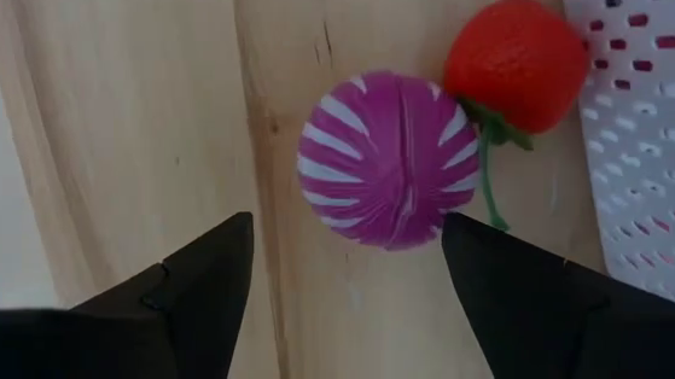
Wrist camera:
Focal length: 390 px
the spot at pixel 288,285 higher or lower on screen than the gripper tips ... lower
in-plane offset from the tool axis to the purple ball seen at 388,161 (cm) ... right: 1.0, up: 2.0
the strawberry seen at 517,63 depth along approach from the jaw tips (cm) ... 1.5
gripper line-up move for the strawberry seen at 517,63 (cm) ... right: 4.6, up: 4.5
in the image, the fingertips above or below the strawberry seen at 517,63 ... below
